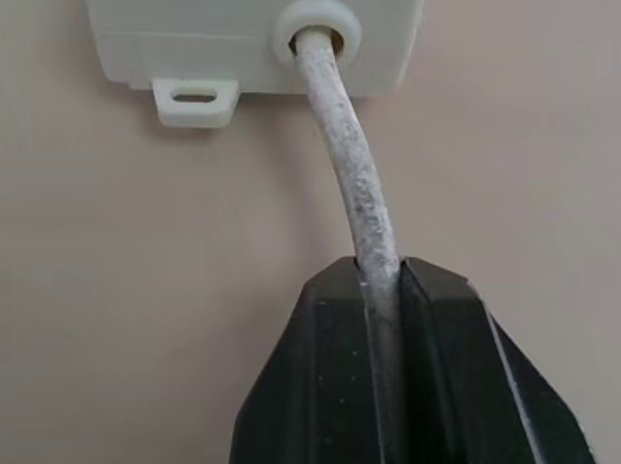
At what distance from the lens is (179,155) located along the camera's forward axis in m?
0.130

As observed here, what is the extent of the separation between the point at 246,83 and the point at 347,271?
0.170 feet

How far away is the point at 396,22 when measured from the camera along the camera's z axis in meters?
0.118

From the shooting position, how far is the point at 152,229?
0.122 m

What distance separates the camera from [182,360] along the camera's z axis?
0.107 meters

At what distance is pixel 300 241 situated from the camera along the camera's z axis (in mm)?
123

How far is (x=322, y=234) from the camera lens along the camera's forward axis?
0.124m

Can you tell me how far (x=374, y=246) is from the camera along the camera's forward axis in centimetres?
9.2

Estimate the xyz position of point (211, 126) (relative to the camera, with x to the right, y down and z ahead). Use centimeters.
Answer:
(-1.9, -2.0, 12.6)

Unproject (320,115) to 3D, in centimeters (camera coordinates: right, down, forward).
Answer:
(0.2, -1.9, 10.8)

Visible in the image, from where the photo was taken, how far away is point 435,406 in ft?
0.217

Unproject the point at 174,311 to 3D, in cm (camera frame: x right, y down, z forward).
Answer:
(-2.3, 1.4, 11.3)

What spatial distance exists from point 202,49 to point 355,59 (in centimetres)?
2.8

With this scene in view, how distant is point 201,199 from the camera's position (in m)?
0.126
